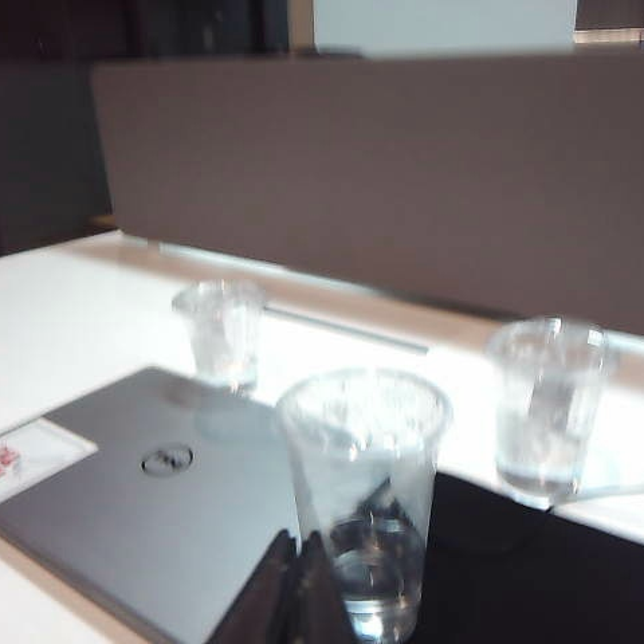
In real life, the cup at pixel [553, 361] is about 14.1 centimetres long.
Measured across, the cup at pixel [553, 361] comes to 7.2 centimetres.
